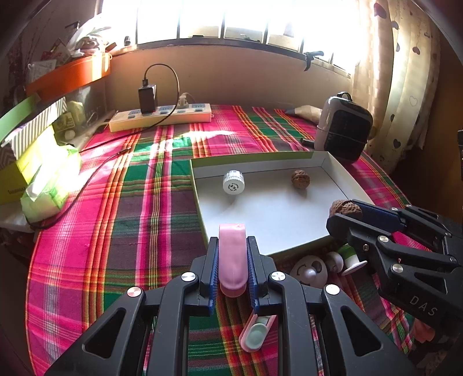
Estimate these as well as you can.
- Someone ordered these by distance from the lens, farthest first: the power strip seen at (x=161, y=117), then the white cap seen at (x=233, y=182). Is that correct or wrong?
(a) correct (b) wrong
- a
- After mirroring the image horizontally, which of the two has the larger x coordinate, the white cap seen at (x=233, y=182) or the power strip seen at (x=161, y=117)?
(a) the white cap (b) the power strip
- b
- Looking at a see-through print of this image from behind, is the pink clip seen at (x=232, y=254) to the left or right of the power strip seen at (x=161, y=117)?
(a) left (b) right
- a
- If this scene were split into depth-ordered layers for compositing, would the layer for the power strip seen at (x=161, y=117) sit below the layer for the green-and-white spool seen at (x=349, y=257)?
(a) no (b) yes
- b
